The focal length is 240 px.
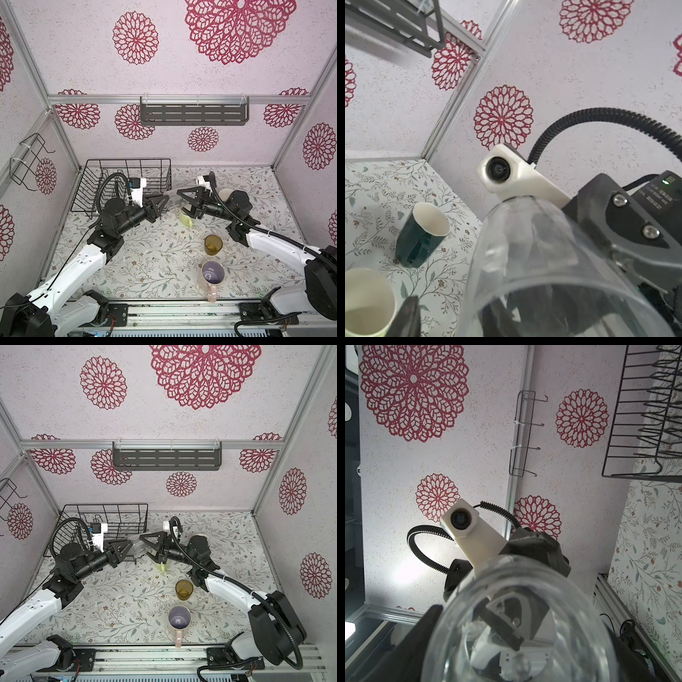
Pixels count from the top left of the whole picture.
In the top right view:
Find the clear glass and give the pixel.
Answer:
(547,255)

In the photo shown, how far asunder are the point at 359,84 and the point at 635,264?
2.022ft

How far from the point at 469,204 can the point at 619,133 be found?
0.509m

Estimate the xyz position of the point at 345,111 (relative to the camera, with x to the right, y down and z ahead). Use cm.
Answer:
(-41.4, -13.5, 51.8)

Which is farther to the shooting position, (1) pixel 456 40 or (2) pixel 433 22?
(1) pixel 456 40

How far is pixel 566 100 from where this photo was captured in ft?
2.442

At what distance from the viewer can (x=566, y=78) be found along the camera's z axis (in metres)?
0.739

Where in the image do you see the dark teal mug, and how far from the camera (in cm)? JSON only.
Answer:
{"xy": [421, 237], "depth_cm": 40.7}

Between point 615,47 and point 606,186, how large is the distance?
0.641 metres

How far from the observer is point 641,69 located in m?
0.685

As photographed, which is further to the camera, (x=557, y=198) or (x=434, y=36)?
(x=434, y=36)

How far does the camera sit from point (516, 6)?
760 mm

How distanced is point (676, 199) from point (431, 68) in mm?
647

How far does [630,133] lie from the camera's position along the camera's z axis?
0.702m

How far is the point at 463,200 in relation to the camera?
80.3 cm

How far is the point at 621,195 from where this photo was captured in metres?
0.169

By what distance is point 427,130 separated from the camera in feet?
2.725

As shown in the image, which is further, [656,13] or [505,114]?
[505,114]

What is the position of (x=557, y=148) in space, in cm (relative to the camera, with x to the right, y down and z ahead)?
(12.1, -5.7, 76.2)
